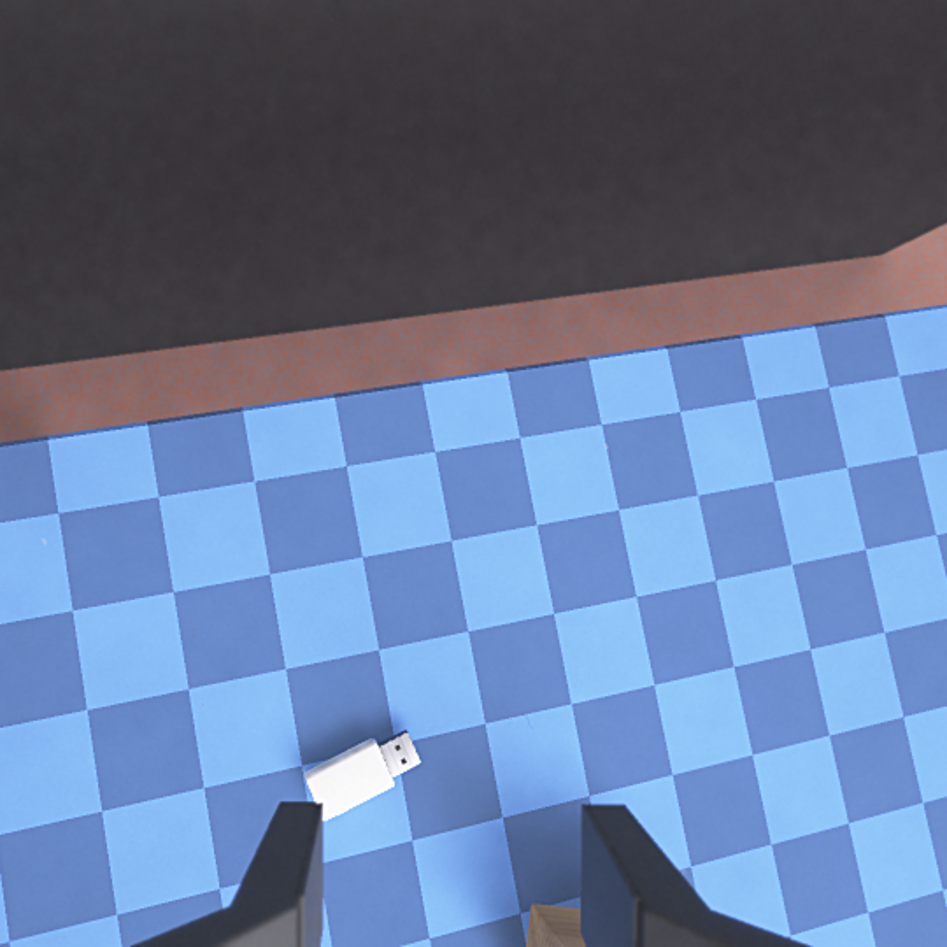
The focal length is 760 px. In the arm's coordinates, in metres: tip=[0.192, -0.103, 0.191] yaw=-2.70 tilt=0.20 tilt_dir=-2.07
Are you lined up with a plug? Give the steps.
Plug: at (360, 772)
Going straight down, the gripper lands at: (352, 695)
Gap right in the picture ≈ 0.002 m
Gap up in the picture ≈ -0.025 m
Picture right, in the arm's axes = (cos(yaw), sin(yaw)) = (cos(-2.70), sin(-2.70)) = (-0.904, -0.427)
Picture up, in the arm's axes = (-sin(yaw), cos(yaw)) = (0.427, -0.904)
Move = gap right × picture right + gap up × picture up = 0.002 × (-0.904, -0.427) + (-0.025) × (0.427, -0.904) = (-0.012, 0.022) m
Goal = tip + move = (0.192, -0.103) + (-0.012, 0.022) = (0.180, -0.081) m
Distance to move = √((-0.012)² + 0.022²) = 0.025 m
Lined up (within 0.02 m)? 0.025 ≥ 0.02, so no
